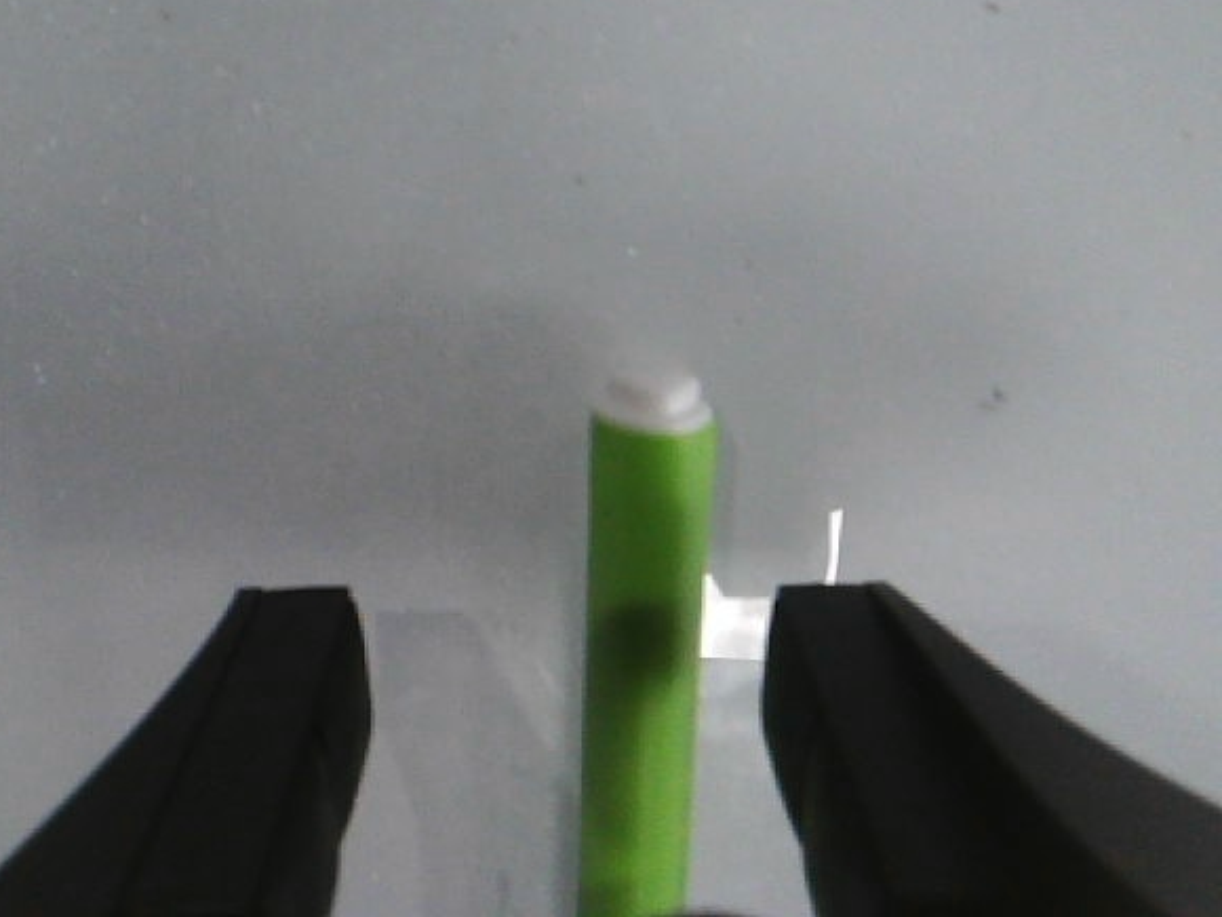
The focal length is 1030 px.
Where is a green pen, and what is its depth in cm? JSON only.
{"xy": [654, 431], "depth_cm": 13.4}
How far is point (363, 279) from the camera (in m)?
0.137
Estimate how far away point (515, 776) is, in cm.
15.1
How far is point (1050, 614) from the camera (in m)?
0.147
